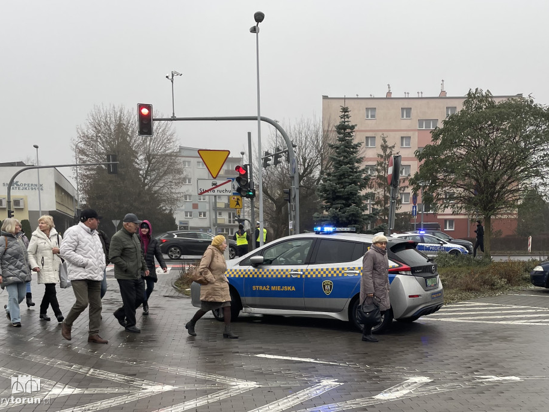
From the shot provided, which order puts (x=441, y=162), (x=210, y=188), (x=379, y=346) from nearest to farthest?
(x=379, y=346) → (x=210, y=188) → (x=441, y=162)

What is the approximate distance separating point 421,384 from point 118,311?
5.19 metres

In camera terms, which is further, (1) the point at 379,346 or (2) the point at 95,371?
(1) the point at 379,346

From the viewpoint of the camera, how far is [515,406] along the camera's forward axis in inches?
208

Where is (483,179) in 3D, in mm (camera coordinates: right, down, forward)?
(7051, -894, 19648)

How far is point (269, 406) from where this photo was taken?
5235 millimetres

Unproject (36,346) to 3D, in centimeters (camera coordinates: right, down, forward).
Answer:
(-326, 193, 783)

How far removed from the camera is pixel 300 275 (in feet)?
30.9

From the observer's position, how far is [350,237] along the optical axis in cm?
948

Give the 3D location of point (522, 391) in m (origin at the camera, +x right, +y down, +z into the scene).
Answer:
(2.45, 1.84, 5.75)

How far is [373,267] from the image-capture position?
836cm

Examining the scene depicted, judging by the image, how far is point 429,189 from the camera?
67.7 ft

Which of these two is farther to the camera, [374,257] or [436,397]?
[374,257]

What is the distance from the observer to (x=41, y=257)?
32.3ft

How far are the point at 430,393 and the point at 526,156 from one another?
1566cm

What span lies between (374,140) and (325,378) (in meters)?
57.5

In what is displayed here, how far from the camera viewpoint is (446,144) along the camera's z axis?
64.8 feet

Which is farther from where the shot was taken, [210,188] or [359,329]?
[210,188]

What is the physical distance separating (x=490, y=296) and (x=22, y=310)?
10613 mm

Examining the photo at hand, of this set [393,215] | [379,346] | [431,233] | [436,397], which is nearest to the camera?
[436,397]

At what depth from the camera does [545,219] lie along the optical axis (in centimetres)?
5563

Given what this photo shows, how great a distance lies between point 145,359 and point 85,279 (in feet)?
5.46

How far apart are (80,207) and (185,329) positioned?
50.1 metres
